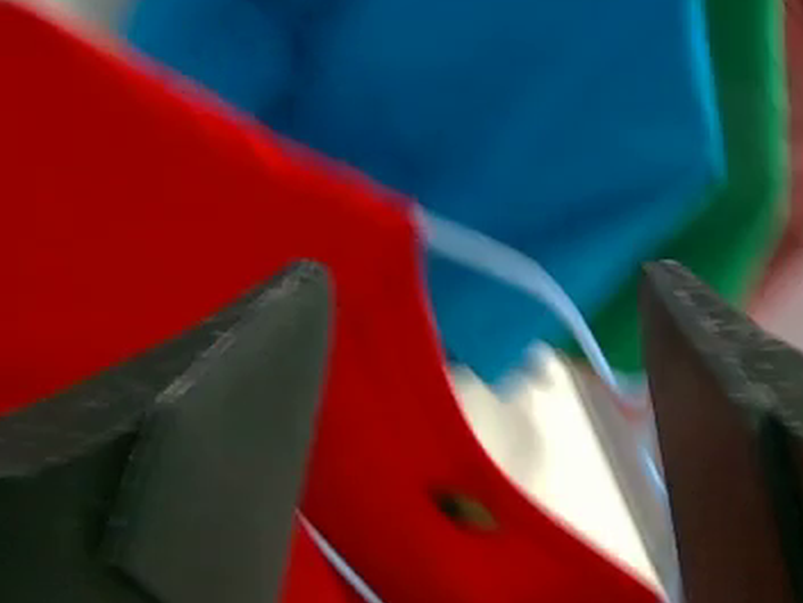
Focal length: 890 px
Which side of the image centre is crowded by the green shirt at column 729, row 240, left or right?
right
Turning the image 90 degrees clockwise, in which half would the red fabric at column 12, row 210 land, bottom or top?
top
